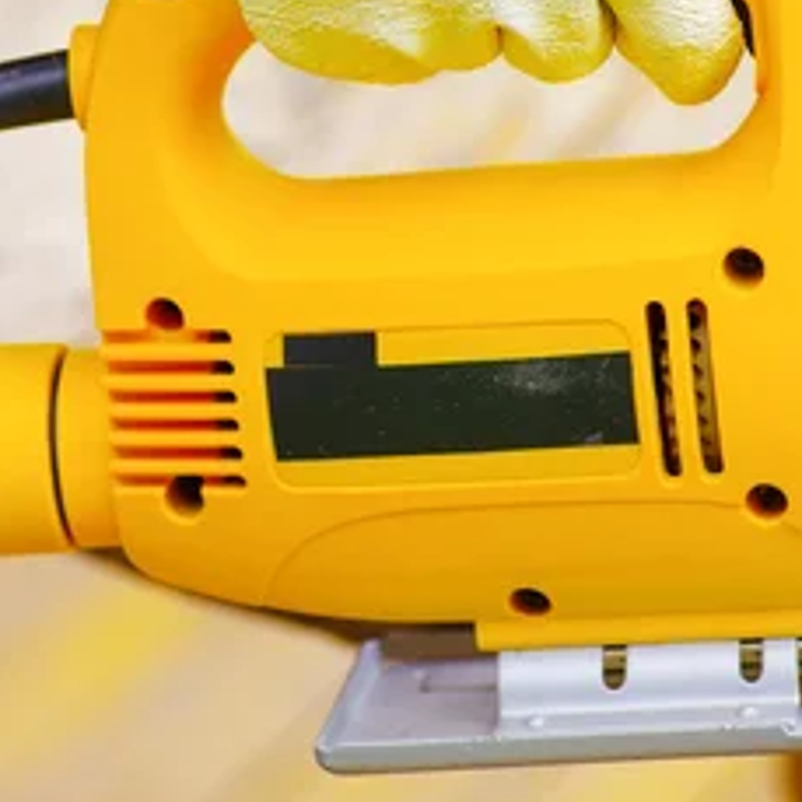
Input: Longest side of the black label on tool at pixel <443, 401> — how long? Report lengths in millimetres. Just the number.
Output: 79
